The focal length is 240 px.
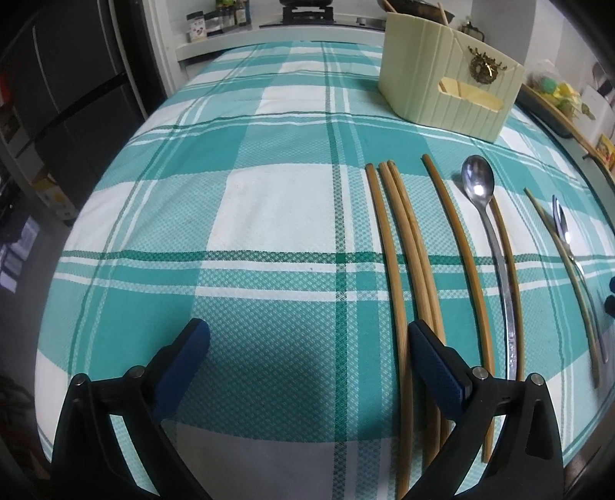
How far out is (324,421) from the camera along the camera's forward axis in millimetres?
87

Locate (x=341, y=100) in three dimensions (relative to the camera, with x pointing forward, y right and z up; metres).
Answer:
(0.235, 0.042, 0.181)

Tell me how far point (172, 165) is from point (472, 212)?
10.09 inches

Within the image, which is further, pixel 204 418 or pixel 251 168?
pixel 251 168

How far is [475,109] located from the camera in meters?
0.177

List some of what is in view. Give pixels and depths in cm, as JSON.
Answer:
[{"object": "checked tablecloth", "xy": [246, 215], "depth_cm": 14.6}, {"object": "small steel spoon", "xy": [481, 192], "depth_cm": 14.8}]

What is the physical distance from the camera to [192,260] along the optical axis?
130mm

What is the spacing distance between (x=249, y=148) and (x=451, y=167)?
0.181 m

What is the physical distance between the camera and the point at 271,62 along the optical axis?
0.346 m

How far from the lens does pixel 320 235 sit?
13.8cm

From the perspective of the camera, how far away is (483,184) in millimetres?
147

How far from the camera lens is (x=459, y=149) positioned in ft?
0.633

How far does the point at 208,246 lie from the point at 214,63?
540 mm

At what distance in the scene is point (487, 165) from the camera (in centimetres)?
14.6

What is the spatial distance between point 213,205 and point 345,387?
0.137 meters

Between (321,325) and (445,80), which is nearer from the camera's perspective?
(321,325)

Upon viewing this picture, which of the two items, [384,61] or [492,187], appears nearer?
[492,187]

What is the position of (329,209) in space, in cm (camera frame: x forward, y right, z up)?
(14.8, 1.5, 2.8)
